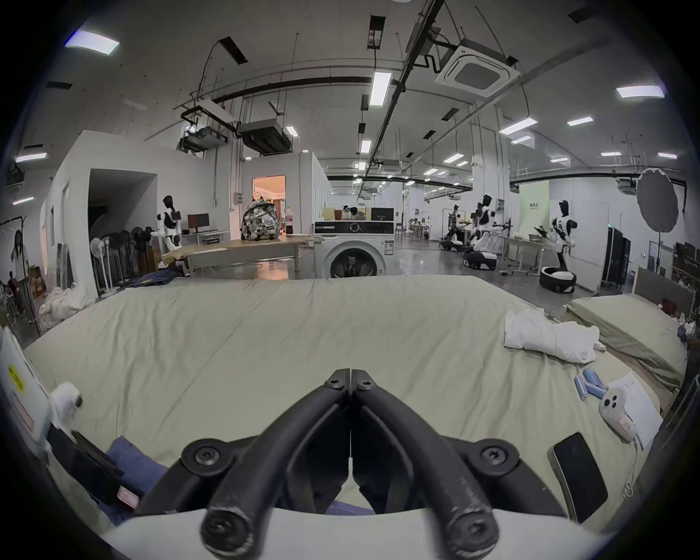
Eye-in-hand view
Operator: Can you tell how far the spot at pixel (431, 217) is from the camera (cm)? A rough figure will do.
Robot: Maybe 710 cm.
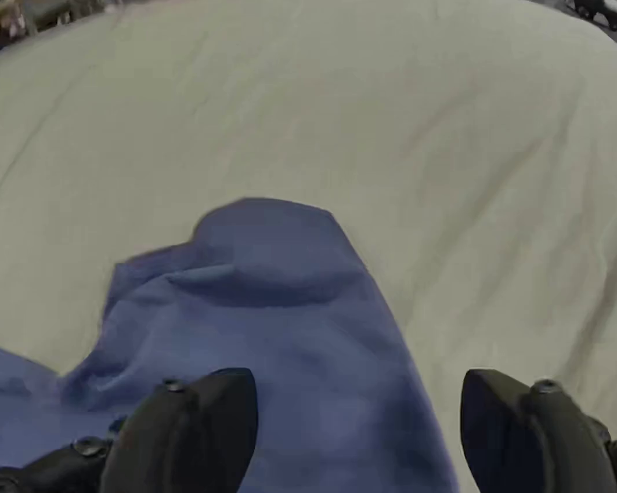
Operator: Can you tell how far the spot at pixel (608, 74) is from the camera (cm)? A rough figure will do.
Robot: Maybe 32 cm.
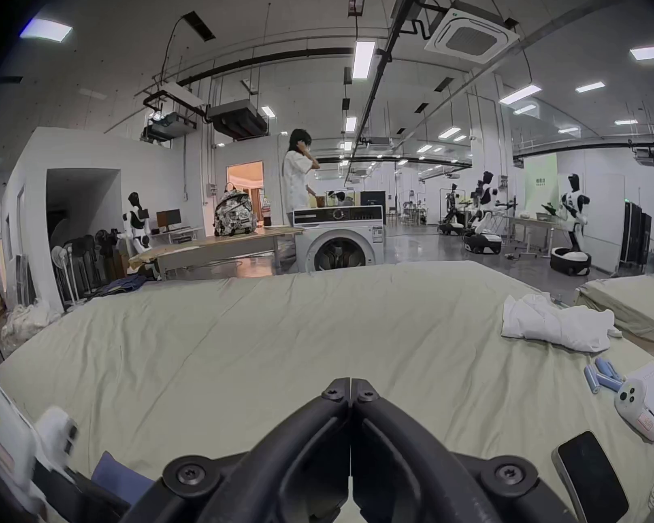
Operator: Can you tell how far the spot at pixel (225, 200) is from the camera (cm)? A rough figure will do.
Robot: Maybe 134 cm.
